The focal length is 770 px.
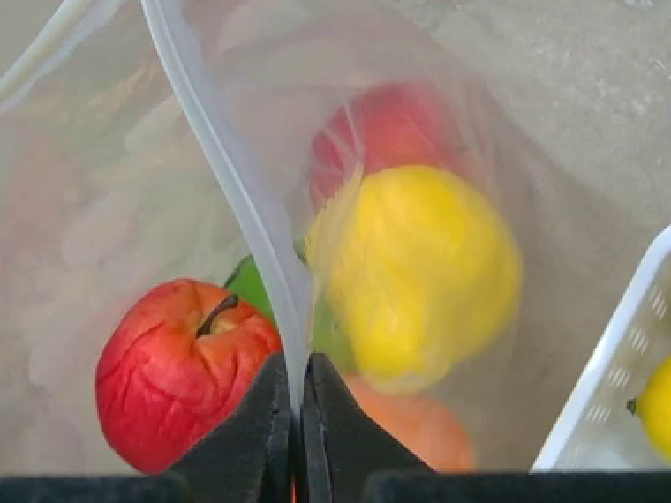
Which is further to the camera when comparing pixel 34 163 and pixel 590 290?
pixel 34 163

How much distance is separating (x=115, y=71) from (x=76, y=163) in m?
0.061

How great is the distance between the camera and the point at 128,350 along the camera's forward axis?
0.260 metres

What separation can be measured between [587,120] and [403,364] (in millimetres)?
162

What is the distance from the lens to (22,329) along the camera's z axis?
456 millimetres

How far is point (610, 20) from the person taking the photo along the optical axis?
350mm

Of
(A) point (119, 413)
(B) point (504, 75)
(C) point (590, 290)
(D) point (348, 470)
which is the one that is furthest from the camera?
(B) point (504, 75)

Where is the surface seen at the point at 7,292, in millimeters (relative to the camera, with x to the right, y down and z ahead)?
(-203, 25, 467)

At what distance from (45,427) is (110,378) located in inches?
8.18

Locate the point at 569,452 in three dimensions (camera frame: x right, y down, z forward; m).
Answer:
(0.078, 0.067, 0.260)

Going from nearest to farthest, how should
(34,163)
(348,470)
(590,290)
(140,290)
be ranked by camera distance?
(348,470) → (590,290) → (140,290) → (34,163)

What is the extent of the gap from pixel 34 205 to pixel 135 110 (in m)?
0.091

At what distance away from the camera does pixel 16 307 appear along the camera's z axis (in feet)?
1.512

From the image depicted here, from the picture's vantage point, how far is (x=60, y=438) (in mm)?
429

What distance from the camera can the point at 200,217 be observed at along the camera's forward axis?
1.377ft

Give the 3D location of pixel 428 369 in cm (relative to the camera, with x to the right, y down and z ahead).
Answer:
(3.0, 3.9, 25.7)

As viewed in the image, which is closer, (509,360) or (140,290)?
(509,360)

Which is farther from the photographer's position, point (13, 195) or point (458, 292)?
point (13, 195)

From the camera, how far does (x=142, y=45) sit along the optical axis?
0.458 meters

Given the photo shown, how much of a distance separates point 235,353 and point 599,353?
0.387ft

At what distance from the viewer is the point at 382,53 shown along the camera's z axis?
0.387 metres

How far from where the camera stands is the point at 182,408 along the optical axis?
250 mm

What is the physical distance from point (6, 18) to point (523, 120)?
36.4 cm
